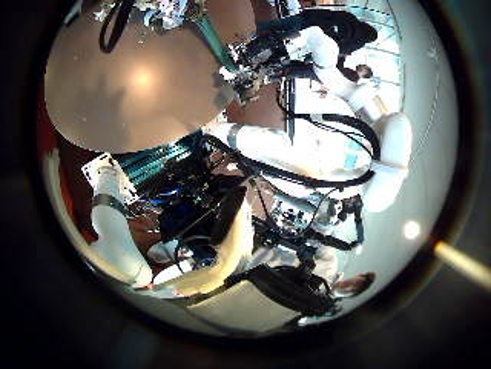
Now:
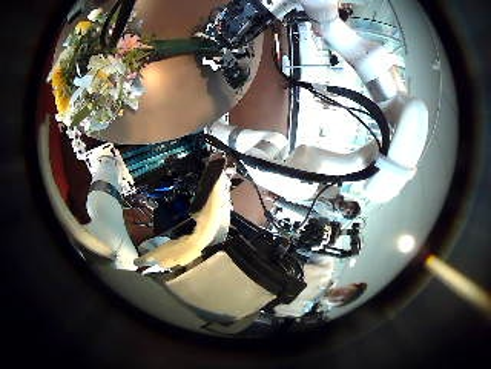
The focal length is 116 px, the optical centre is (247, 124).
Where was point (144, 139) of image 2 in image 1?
[144, 145]
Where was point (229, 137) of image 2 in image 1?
[228, 135]
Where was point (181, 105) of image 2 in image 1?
[177, 106]
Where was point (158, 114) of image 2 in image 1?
[154, 118]
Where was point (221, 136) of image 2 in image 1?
[221, 134]
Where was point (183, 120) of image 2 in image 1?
[180, 122]
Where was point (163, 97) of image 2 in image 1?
[157, 100]
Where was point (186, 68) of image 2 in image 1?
[179, 67]
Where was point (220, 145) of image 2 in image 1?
[220, 145]
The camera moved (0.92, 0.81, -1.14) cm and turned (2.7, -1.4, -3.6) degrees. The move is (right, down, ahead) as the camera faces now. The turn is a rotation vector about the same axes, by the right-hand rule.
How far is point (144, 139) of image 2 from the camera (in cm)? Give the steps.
Same point in image 1: (144, 145)
Lens distortion: too large to triangulate
Depth by eye ≈ 24.1 cm
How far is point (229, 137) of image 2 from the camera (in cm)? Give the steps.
Same point in image 1: (228, 135)
Lens distortion: small
Without the rotation = (228, 135) rotated by (-2.7, 1.4, 3.6) degrees = (230, 139)
Disparity in y = 139 - 137 = 2 px, too small to triangulate
Depth by eye ≈ 41.1 cm
